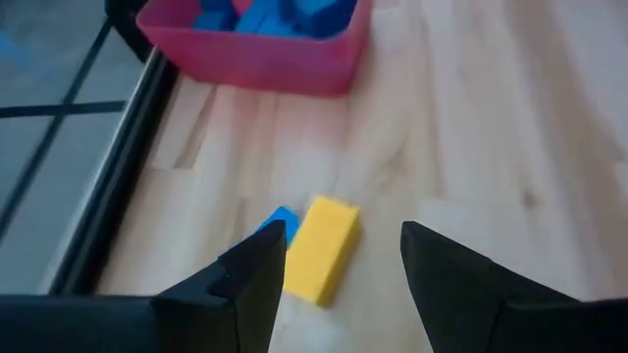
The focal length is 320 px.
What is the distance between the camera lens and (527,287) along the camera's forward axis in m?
0.061

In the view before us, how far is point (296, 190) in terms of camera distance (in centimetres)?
24.3

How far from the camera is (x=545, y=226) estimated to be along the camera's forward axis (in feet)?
0.660

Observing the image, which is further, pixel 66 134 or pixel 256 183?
pixel 66 134

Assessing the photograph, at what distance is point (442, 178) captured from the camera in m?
0.228

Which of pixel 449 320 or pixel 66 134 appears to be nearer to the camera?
pixel 449 320

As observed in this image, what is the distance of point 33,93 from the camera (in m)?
1.819

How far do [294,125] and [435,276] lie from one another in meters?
0.210

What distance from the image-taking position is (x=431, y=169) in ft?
0.762

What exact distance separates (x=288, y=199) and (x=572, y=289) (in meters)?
0.186

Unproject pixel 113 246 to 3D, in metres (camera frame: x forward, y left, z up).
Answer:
(0.247, 0.160, -0.053)

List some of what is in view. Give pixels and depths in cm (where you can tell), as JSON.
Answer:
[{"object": "yellow block", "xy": [323, 248], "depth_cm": 18.9}, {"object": "blue block", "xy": [287, 215]}]

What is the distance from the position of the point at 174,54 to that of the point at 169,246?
17.0 centimetres

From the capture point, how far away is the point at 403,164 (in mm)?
238

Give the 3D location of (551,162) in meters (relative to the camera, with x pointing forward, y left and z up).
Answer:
(0.220, -0.164, 0.012)

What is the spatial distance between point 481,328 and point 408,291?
0.465ft

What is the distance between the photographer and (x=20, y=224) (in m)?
1.406

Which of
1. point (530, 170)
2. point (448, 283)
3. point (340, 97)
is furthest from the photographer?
point (340, 97)
